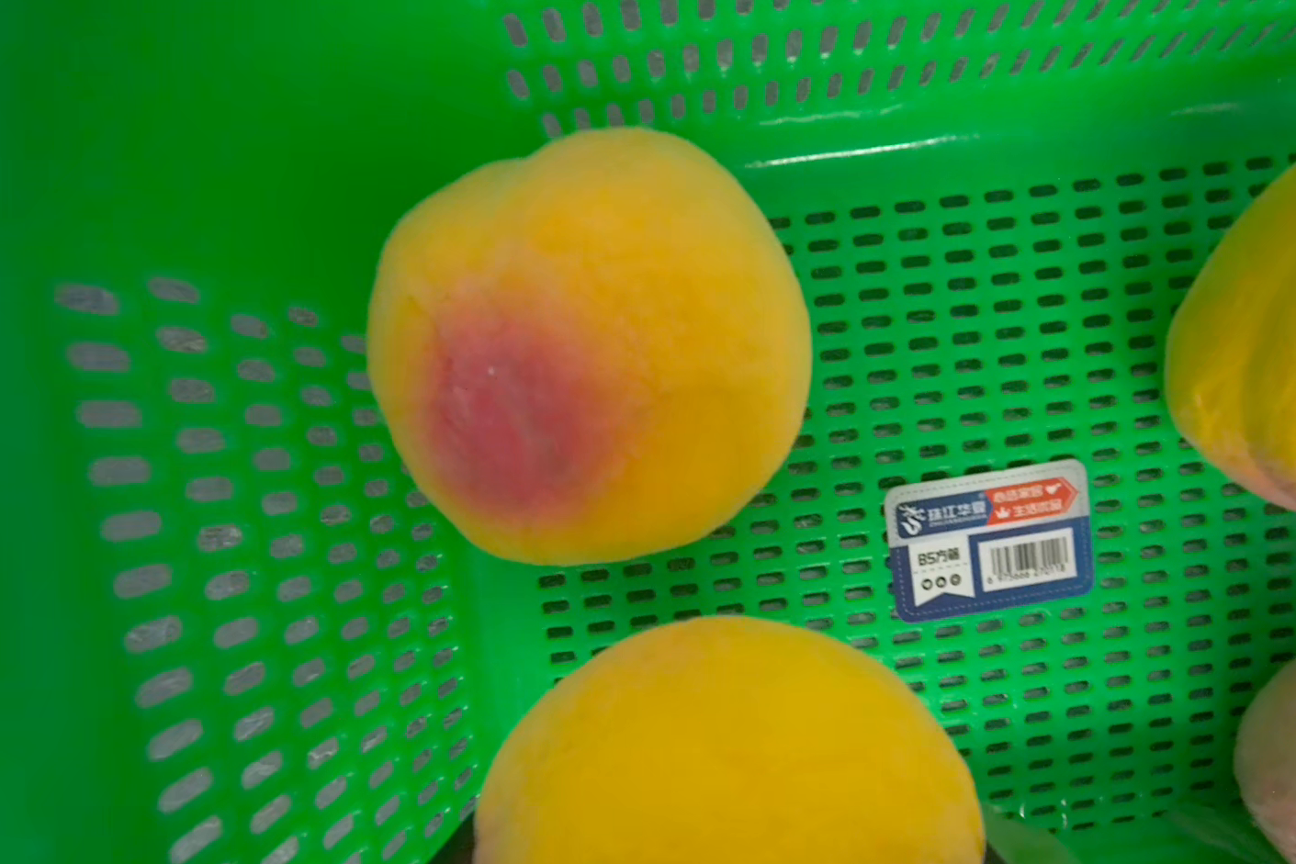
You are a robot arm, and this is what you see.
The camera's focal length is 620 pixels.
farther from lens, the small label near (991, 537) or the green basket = The small label
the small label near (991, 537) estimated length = 2.1 inches
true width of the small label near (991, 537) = 1.4 inches
